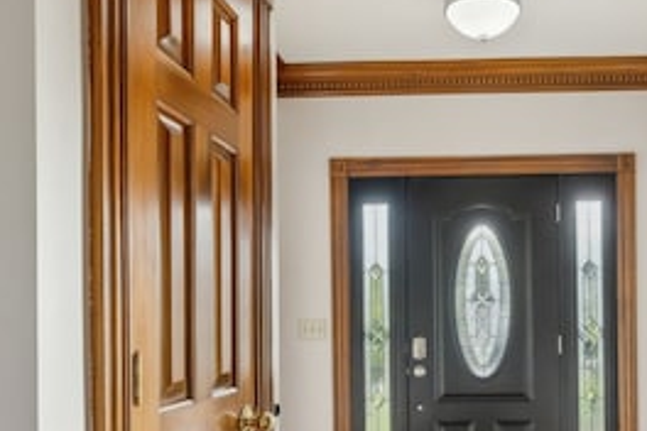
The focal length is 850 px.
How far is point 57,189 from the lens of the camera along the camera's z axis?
4.33 ft

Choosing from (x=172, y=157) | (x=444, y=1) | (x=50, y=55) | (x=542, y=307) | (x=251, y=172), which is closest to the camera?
(x=50, y=55)

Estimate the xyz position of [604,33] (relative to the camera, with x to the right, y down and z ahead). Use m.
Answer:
(1.39, -0.90, 4.18)

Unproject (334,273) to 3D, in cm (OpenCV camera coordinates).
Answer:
(7, 32, 472)

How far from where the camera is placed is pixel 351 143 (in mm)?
4817

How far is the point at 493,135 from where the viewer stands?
15.3 feet

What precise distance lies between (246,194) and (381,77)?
2726 millimetres

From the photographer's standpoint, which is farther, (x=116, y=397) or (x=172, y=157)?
(x=172, y=157)

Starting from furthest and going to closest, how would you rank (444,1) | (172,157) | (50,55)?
(444,1) > (172,157) > (50,55)

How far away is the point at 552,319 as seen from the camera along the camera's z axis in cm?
449

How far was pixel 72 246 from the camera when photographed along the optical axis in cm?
135

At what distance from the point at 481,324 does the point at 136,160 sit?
3.35 meters

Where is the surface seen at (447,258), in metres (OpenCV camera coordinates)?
(0.69, 0.24, 4.65)

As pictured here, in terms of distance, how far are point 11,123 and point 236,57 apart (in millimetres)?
957

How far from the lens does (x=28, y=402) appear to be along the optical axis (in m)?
1.22

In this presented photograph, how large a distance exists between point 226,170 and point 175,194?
366 millimetres

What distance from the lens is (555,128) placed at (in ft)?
15.1

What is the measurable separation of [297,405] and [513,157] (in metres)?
1.81

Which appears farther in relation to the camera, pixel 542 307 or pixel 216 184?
pixel 542 307

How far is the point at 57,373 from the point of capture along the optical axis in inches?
50.2

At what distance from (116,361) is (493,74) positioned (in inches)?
143

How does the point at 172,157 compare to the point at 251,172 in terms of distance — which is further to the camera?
the point at 251,172

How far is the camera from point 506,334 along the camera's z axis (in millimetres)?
4536
